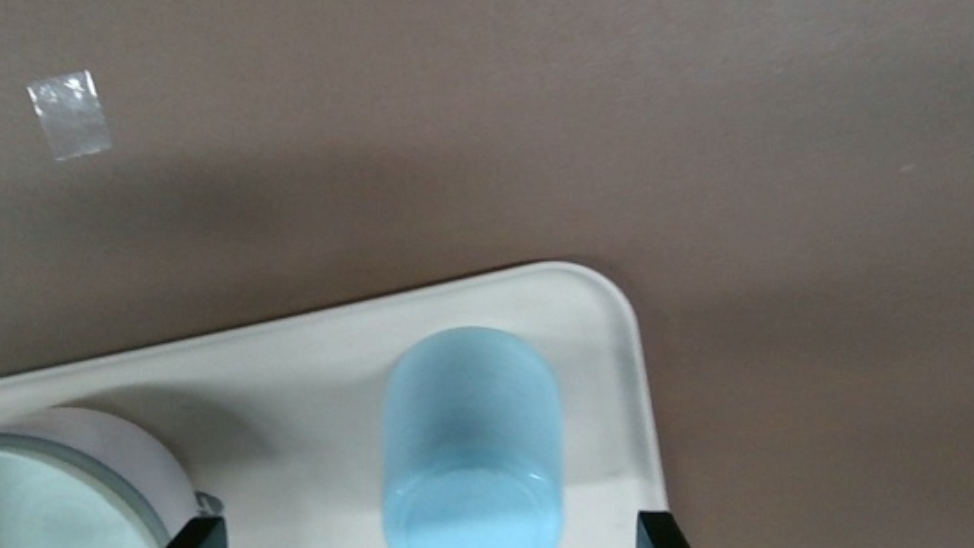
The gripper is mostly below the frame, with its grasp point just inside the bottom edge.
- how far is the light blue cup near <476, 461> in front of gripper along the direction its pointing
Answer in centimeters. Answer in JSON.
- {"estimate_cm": 3.5}
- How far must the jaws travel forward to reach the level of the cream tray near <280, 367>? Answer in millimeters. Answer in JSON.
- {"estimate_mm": 121}
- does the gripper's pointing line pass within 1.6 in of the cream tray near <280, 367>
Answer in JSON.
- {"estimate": false}
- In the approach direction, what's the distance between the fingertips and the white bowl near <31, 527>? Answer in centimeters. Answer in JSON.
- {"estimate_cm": 11.0}
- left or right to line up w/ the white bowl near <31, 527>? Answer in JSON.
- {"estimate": "left"}
